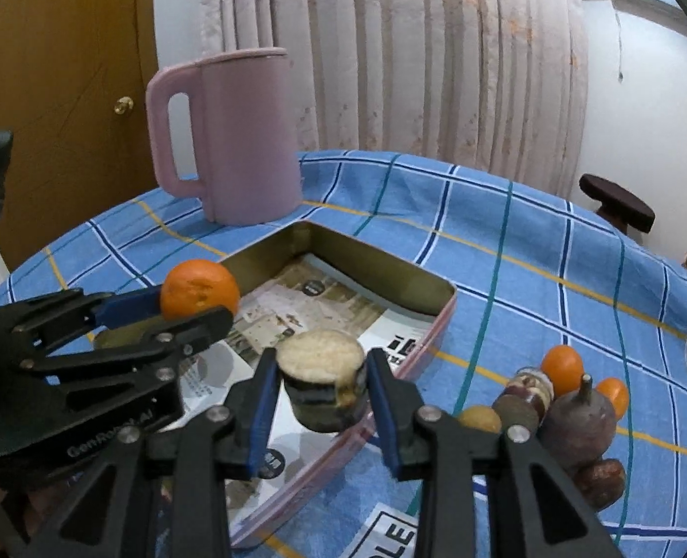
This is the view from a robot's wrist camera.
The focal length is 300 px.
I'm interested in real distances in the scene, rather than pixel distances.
distance pixel (205,101) to pixel (457,194) - 31 centimetres
depth of pixel (147,190) - 86 centimetres
pixel (109,363)/pixel (457,194) farther from lens - pixel (457,194)
pixel (147,190) / pixel (495,366) distance - 111 centimetres
distance from camera to pixel (106,198) - 76 centimetres
camera proximity pixel (495,366) vs pixel (136,354) - pixel (136,354)
